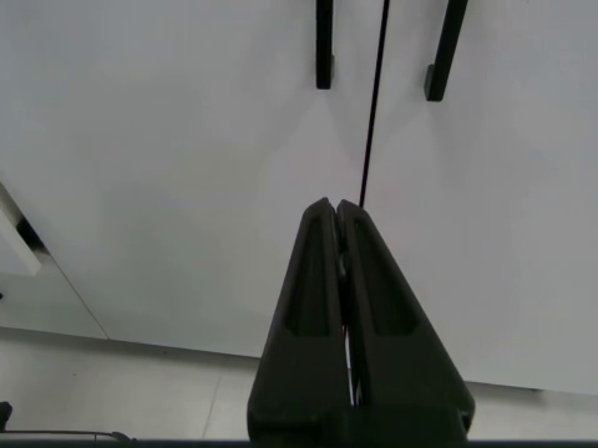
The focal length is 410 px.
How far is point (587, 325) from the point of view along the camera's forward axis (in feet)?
1.547

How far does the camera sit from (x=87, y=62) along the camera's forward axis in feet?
0.987

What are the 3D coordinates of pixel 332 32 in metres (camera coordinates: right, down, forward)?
(0.020, -0.115, 0.243)

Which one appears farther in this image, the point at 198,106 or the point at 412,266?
the point at 412,266

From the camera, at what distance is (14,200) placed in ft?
1.449

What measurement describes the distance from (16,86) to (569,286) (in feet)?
1.812

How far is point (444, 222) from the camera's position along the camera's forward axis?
1.223 feet

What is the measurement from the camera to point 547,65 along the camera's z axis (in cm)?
25.8

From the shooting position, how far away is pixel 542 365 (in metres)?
0.556

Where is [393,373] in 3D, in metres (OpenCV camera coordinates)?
(0.016, 0.025, 0.067)

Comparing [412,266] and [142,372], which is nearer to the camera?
[412,266]

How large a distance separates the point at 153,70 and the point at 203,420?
0.582 metres

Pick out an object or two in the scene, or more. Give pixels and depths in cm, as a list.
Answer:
- cabinet doors (510,186): 33.3 cm

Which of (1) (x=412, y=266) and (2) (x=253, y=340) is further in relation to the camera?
(2) (x=253, y=340)

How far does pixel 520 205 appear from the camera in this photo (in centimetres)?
34.8

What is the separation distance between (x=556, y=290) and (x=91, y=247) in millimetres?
529

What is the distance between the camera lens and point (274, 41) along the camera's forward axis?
0.271 metres

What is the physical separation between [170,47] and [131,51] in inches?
1.17
